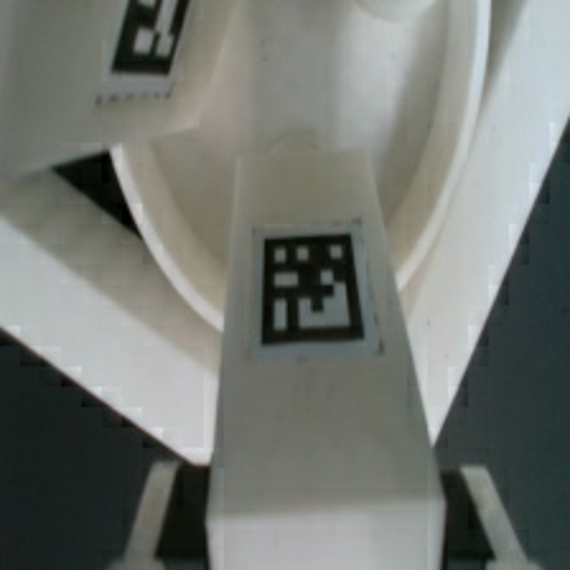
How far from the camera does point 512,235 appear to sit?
114mm

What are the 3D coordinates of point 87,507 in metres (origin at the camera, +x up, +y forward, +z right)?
(-0.055, 0.173, -0.086)

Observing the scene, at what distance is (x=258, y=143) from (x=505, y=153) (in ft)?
0.237

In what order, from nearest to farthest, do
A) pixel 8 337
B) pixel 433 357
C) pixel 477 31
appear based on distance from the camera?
pixel 477 31 → pixel 433 357 → pixel 8 337

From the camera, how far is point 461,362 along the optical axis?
4.80 inches

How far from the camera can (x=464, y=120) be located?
10.6cm

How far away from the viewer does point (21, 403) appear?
0.534 feet

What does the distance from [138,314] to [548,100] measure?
121mm

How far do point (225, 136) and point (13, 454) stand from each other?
122mm

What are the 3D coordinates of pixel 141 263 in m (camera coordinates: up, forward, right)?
(0.003, 0.137, -0.050)

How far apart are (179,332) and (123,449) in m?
0.060

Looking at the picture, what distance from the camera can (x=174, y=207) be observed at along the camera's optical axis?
0.128m

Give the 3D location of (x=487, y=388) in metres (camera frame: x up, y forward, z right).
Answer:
(-0.024, 0.157, 0.077)

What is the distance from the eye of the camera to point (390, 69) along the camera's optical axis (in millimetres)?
125

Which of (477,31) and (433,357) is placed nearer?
(477,31)

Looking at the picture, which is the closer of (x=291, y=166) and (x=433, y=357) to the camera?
(x=291, y=166)

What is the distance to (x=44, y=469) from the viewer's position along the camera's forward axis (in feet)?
0.556

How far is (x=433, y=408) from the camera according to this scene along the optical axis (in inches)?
4.94

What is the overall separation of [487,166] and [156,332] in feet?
0.328

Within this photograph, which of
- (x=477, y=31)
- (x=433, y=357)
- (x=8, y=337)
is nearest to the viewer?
(x=477, y=31)

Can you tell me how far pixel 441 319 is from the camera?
119mm

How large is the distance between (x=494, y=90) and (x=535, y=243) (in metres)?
0.055

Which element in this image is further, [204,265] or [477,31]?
[204,265]
